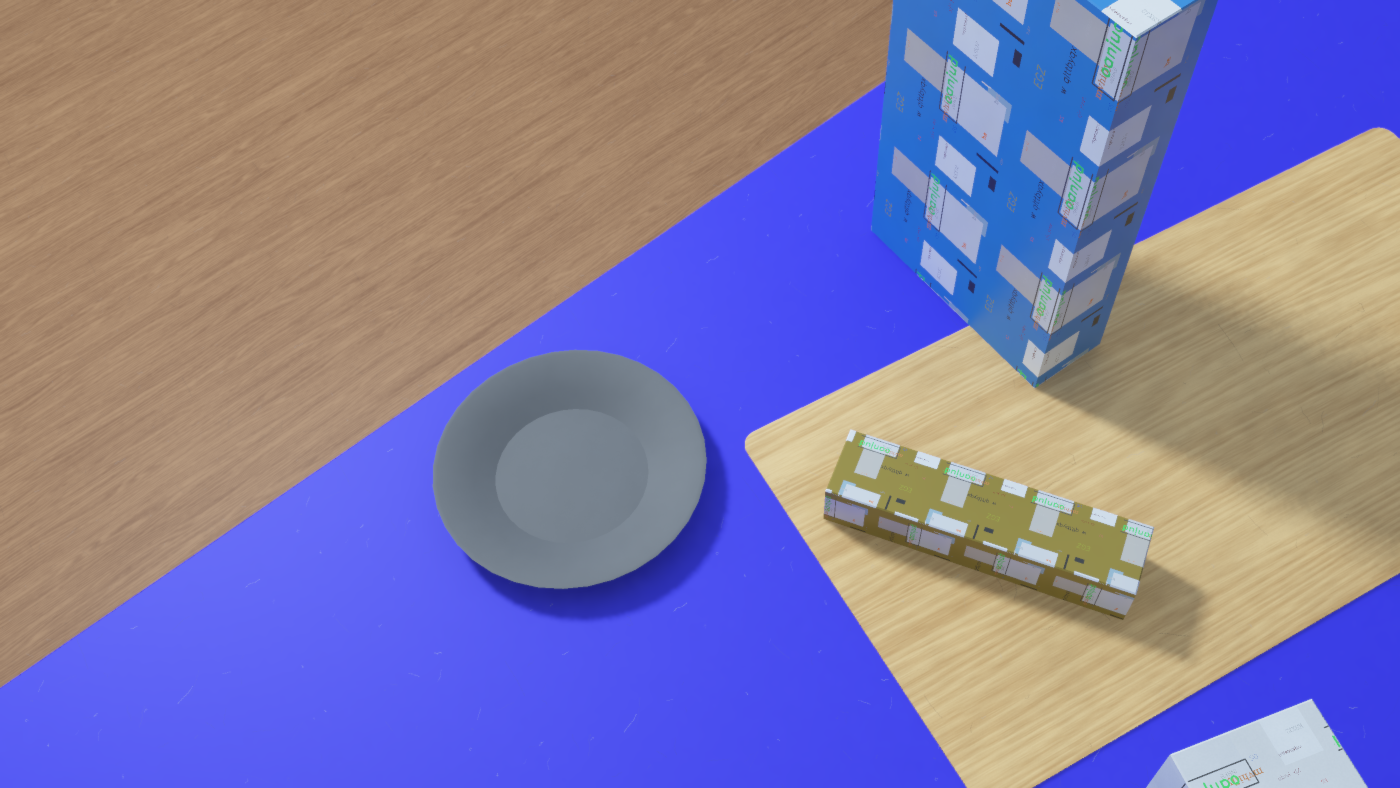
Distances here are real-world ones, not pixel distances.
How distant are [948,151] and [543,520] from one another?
0.347m

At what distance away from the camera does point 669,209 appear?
2.127 meters

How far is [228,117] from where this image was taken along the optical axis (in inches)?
89.07

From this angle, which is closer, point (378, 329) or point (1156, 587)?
point (1156, 587)

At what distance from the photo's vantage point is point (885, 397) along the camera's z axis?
96.7cm

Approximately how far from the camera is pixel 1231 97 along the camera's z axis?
110.3 cm

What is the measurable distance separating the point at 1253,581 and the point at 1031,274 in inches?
9.17

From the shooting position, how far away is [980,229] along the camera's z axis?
3.005 feet

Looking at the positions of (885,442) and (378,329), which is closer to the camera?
(885,442)

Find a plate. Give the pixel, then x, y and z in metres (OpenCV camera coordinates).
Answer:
[569,469], at (-0.086, 0.050, 0.944)

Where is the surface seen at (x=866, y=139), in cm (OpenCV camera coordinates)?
(12.7, -19.4, 109.5)

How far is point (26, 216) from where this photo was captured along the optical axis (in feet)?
7.113

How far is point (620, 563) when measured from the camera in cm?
89.2

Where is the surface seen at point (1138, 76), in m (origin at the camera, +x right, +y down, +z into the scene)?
(0.223, -0.161, 0.731)

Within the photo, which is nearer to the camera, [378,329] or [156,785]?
[156,785]

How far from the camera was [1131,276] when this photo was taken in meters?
1.014

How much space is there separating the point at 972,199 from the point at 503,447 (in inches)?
13.56

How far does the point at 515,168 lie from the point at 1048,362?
137.4 cm
